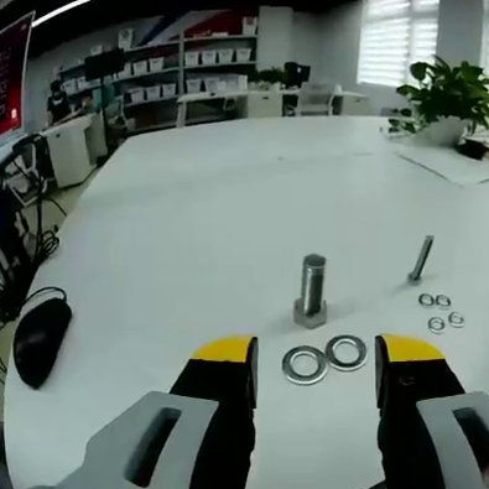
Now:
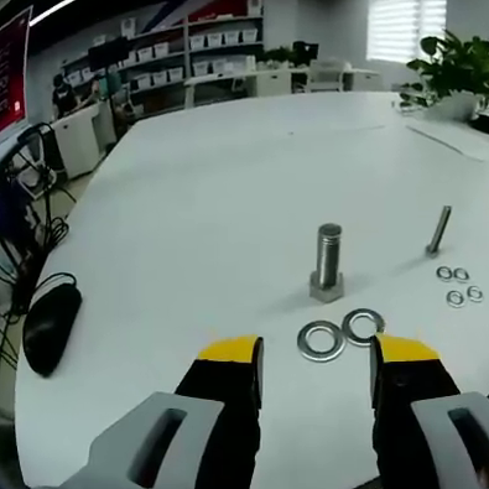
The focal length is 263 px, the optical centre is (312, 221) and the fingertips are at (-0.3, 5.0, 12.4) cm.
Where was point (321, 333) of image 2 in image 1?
[304, 357]
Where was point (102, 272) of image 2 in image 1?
[92, 287]
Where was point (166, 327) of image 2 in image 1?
[154, 344]
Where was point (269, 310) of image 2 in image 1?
[255, 333]
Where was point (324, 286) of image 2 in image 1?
[308, 313]
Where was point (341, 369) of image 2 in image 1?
[324, 391]
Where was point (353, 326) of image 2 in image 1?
[336, 351]
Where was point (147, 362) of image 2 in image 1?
[135, 375]
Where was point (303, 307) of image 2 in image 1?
[288, 332]
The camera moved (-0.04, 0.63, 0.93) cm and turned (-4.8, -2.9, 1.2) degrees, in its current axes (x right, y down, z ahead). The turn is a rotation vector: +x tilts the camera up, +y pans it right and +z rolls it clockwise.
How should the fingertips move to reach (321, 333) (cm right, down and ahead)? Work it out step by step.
Match in image 1: (304, 357)
Lens distortion: too large to triangulate
Depth by eye ≈ 19.4 cm
Right of the camera ≈ 0.7 cm
Down from the camera ≈ 8.8 cm
From the fingertips = (right, down, depth) - fingertips = (0.7, 8.8, 19.4) - (-0.3, 5.0, 12.4) = (1.0, 3.8, 7.0) cm
Between the fingers? no
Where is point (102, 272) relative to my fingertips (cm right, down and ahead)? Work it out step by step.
Match in image 1: (92, 287)
Lens distortion: too large to triangulate
Depth by eye ≈ 22.8 cm
Right of the camera ≈ -24.5 cm
Down from the camera ≈ 5.9 cm
From the fingertips = (right, down, depth) - fingertips = (-24.5, 5.9, 22.8) - (-0.3, 5.0, 12.4) = (-24.2, 0.9, 10.4) cm
Between the fingers? no
